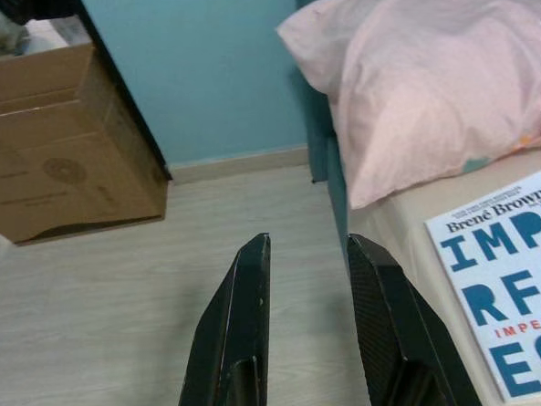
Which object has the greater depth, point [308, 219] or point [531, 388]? point [308, 219]
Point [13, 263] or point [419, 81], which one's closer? point [419, 81]
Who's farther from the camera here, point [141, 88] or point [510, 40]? point [141, 88]
